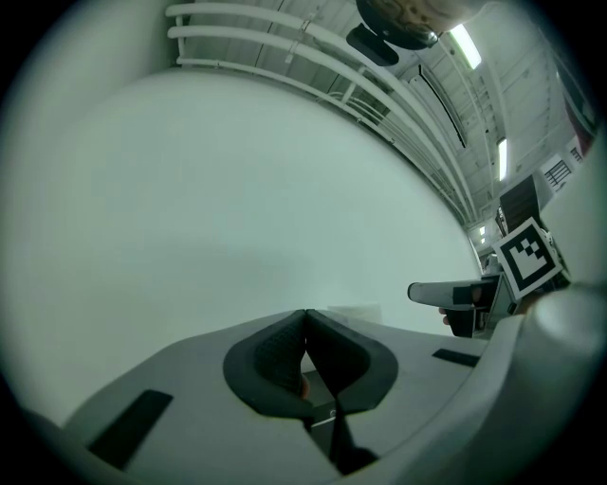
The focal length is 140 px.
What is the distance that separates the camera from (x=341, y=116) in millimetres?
982

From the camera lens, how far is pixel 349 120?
3.335 ft

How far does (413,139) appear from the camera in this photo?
121.9 cm

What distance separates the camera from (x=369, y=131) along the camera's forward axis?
1137mm

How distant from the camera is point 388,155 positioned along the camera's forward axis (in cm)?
113.7
